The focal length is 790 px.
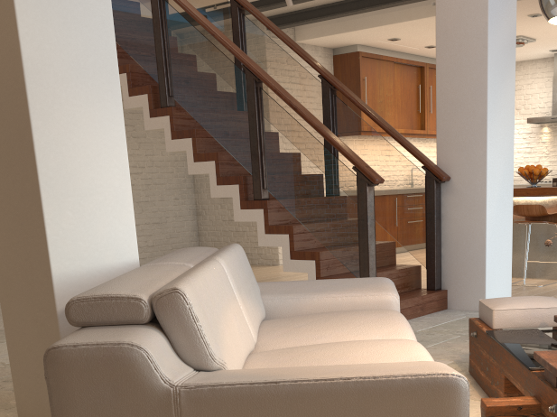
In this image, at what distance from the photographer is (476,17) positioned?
6.14m

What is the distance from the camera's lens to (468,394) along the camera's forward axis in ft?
6.65

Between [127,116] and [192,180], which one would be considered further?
[192,180]

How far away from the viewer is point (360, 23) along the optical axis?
1032 centimetres

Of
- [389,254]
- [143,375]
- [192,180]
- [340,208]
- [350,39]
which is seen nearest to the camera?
[143,375]

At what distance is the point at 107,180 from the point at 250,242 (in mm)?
7467

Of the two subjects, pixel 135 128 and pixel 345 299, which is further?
pixel 135 128

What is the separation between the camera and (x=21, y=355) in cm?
360

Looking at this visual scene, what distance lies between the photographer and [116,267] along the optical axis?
360cm

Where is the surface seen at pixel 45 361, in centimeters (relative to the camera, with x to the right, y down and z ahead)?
(-60, 39, 207)

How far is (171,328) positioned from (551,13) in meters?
1.53

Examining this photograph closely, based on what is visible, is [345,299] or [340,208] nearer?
[345,299]

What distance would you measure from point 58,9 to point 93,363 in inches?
73.6

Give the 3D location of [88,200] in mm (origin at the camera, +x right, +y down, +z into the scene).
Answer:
(-800, -19, 3514)

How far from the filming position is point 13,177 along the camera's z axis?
11.4 feet

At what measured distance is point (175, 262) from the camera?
10.6ft

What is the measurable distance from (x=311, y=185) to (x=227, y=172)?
36.3 inches

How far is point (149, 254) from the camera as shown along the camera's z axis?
11078 mm

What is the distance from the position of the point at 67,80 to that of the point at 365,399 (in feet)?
6.76

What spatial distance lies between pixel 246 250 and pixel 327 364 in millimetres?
8496

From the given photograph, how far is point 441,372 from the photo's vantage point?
2.03 meters

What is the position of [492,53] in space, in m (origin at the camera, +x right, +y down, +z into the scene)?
(1.58, -1.11, 6.12)

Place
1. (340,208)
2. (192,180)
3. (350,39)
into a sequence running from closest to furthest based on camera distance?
(340,208), (350,39), (192,180)
